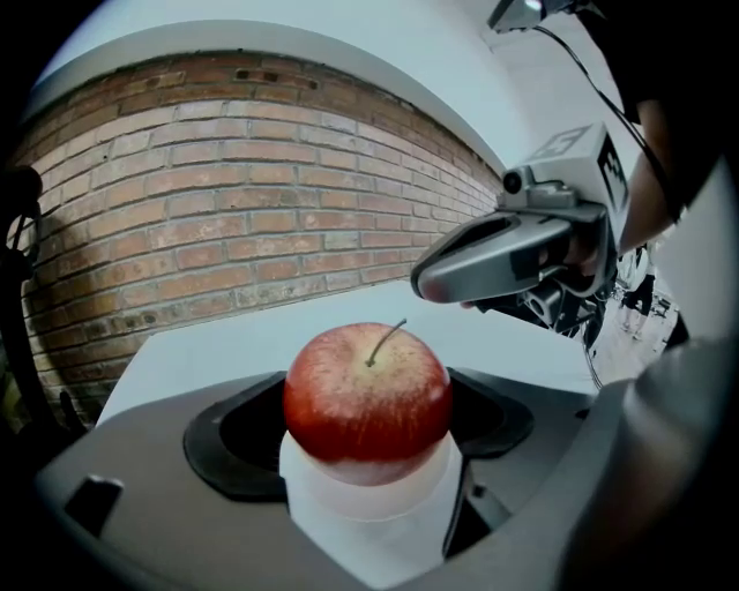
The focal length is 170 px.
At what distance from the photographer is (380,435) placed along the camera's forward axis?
0.188ft

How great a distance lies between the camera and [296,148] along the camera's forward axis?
1.135 feet

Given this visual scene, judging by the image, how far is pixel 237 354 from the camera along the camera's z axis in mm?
253

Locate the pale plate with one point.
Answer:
(367, 513)

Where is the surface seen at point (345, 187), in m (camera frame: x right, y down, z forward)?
(-0.067, -0.304, 0.454)

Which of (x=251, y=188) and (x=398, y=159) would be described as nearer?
(x=251, y=188)

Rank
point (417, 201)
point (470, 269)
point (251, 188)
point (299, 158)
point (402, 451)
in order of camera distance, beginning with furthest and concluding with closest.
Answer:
point (417, 201), point (299, 158), point (251, 188), point (470, 269), point (402, 451)

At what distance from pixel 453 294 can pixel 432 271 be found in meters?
0.017

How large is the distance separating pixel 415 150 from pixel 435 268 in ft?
2.371

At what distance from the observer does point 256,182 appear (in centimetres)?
32.5

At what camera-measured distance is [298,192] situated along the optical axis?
1.270ft

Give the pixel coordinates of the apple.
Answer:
(367, 393)

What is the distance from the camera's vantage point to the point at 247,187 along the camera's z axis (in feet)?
1.039

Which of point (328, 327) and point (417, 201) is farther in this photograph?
point (417, 201)

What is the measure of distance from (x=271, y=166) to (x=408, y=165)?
0.471 meters

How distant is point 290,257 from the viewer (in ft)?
1.392

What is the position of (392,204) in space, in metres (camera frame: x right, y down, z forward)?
(0.079, -0.305, 0.562)

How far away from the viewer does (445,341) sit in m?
0.313

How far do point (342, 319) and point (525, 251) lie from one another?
1.205 ft
